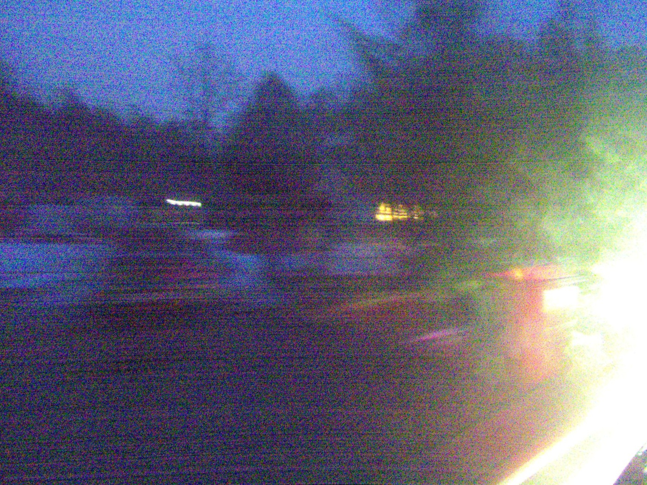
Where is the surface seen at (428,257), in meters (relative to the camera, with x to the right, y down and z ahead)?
(2.05, 0.29, 7.78)

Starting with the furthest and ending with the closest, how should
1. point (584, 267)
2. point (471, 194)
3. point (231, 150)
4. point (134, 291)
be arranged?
point (231, 150) > point (584, 267) > point (471, 194) > point (134, 291)

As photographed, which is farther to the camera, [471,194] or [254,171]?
[254,171]

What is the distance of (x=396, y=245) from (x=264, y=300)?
263cm

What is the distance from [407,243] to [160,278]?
14.7 feet

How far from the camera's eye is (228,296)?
26.0 feet

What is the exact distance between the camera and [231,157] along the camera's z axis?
809 inches

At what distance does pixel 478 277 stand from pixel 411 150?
3249 millimetres

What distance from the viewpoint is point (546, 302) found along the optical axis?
702 centimetres

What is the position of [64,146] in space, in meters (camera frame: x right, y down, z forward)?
(-26.88, -9.61, 42.92)

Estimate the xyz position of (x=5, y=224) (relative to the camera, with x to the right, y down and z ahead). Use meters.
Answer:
(-21.25, -1.16, 27.81)

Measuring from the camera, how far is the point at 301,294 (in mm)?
6853

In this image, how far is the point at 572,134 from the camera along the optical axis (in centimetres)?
1101

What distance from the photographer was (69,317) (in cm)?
610

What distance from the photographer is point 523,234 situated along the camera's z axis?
992cm

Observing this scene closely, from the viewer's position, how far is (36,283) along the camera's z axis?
8.71 m

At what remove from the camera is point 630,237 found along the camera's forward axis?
49.5 ft

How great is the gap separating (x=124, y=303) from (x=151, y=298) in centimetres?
35

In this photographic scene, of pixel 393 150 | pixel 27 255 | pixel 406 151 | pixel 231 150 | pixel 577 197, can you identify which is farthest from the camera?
pixel 231 150

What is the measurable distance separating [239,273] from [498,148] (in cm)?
696

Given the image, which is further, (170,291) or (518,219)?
(518,219)

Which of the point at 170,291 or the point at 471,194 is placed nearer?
the point at 170,291

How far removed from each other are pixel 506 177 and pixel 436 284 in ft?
12.4
